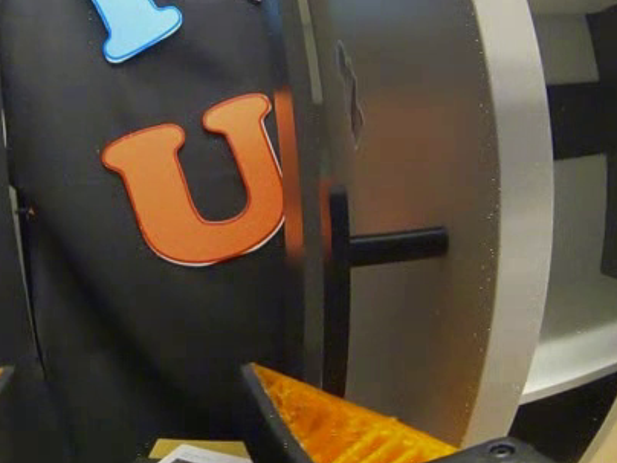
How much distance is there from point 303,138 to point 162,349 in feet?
2.502

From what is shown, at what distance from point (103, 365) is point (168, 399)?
0.542 ft

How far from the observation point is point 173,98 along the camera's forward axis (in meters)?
0.851

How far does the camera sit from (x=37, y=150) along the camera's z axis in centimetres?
81.9

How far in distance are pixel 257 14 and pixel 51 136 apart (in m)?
0.486

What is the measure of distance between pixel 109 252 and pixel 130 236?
0.196 ft

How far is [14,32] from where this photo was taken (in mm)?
748

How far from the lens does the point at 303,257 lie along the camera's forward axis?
0.354 metres

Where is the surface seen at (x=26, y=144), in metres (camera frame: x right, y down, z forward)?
(-0.538, -0.184, 0.810)

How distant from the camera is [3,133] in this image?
781mm

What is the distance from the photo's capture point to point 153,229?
889mm

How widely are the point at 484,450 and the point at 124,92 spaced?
0.905 metres

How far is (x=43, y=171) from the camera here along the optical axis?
83.2 centimetres

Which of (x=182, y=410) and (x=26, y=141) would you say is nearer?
(x=26, y=141)

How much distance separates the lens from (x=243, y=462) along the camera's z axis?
0.654 m

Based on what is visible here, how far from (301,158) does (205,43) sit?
0.632 m

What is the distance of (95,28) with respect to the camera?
0.801 meters

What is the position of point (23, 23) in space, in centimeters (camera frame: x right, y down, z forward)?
(-53.7, -46.2, 75.0)

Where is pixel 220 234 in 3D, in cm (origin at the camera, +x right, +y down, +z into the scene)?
(-16.3, 0.7, 90.3)
